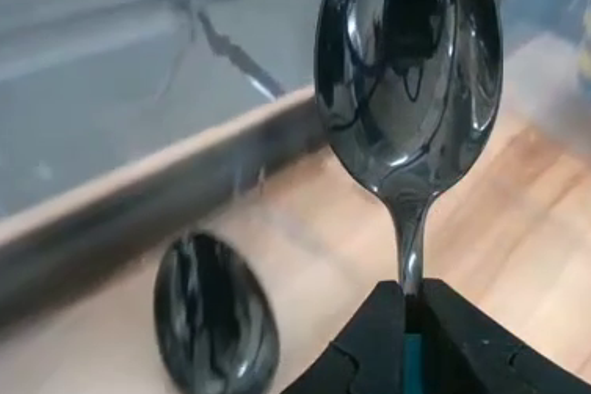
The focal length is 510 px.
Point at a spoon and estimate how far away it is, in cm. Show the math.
Location: (408, 24)
Edges: (322, 115), (496, 115)
Apparent span = 496 - 322 = 174 px
Actual span ~ 3.6 cm
Depth = focal length * actual span / apparent span = 510 * 3.6 / 174 = 10.6 cm
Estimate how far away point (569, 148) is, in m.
0.34
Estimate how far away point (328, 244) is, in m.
0.24
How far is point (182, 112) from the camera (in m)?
0.27
